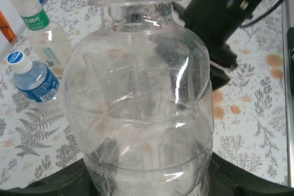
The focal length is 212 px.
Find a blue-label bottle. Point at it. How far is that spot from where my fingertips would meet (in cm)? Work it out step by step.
Where the fingertips would meet: pixel (155, 145), depth: about 14.9 cm
Blue-label bottle: pixel (36, 83), depth: about 36.1 cm
Forward = object depth - fingertip depth = 36.1 - 14.9 = 21.2 cm
Right of the fingertips: about -20.3 cm
Down from the fingertips: about -7.9 cm
Total distance = sqrt(forward^2 + right^2 + down^2) = sqrt(21.2^2 + (-20.3)^2 + (-7.9)^2) = 30.4 cm
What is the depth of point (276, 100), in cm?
44.5
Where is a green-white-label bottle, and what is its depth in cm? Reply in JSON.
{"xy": [44, 36], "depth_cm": 38.9}
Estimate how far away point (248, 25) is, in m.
0.55
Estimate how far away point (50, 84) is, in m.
0.38
